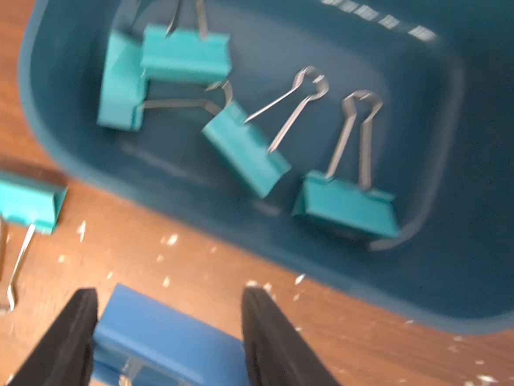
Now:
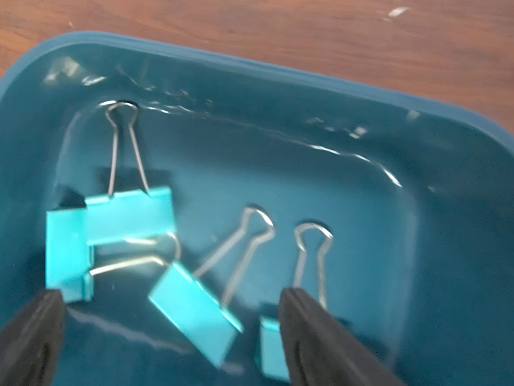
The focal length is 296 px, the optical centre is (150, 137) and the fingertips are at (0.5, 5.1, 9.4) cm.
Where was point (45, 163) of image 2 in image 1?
out of view
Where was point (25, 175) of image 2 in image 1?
out of view
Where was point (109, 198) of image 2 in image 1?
[168, 34]
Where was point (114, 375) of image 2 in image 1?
[159, 193]
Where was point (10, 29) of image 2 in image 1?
out of view
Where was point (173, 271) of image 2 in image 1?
[229, 109]
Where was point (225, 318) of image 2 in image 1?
[272, 161]
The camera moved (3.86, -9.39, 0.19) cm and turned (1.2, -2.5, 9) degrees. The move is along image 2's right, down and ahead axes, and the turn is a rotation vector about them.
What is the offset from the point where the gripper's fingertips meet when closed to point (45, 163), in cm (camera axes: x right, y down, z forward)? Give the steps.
Match in image 1: out of view, so can't triangulate
Depth by eye ≈ 19.3 cm
Right of the camera ≈ -6.9 cm
Down from the camera ≈ 1.5 cm
Offset = (right, down, depth) - fingertips = (-6.9, 1.5, 19.3) - (0.5, 5.1, 9.4) = (-7.4, -3.6, 9.9) cm
Is that point where the fingertips would close? no
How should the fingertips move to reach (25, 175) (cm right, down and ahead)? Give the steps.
Match in image 1: out of view, so can't triangulate
Depth by eye ≈ 17.6 cm
Right of the camera ≈ -7.5 cm
Down from the camera ≈ 2.1 cm
Offset = (right, down, depth) - fingertips = (-7.5, 2.1, 17.6) - (0.5, 5.1, 9.4) = (-8.0, -3.0, 8.2) cm
Is that point where the fingertips would close? no
